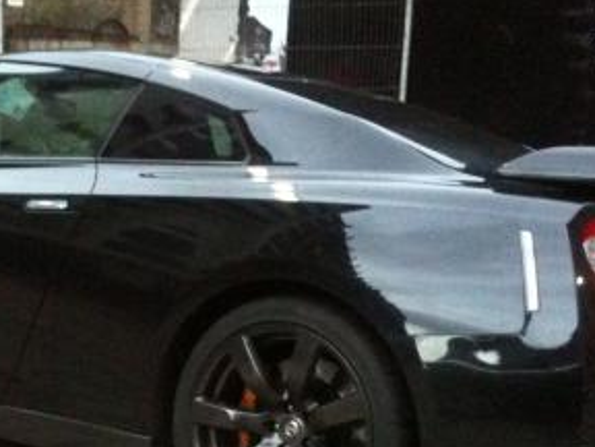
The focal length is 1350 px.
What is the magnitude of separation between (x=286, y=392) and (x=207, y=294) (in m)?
0.36

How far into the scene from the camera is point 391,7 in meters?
9.16

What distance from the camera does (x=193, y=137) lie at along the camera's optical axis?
4.05 m

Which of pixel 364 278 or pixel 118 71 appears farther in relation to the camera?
pixel 118 71

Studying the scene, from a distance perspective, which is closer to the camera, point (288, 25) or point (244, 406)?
point (244, 406)

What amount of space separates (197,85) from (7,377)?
109cm

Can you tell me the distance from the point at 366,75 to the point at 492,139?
4.99m

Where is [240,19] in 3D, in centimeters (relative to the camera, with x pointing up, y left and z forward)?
(145, 41, 974)

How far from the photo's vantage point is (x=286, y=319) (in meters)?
3.68

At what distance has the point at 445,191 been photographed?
11.8 ft

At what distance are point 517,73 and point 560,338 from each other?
5992 millimetres

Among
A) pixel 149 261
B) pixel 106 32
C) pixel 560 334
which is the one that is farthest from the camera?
pixel 106 32

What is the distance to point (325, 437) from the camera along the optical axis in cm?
365

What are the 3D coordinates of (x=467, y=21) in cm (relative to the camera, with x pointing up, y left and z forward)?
(134, -114, 923)

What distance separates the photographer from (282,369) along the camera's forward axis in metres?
3.73

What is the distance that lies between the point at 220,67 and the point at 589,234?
1.41m

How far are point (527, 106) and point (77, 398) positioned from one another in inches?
222

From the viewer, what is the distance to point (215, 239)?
3.81 m

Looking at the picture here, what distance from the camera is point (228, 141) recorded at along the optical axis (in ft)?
13.1

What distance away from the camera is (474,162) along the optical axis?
149 inches

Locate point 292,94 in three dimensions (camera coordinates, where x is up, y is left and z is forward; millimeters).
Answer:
(385, 17, 4074)

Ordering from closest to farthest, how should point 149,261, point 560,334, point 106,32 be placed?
point 560,334
point 149,261
point 106,32

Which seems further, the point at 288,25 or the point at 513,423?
the point at 288,25
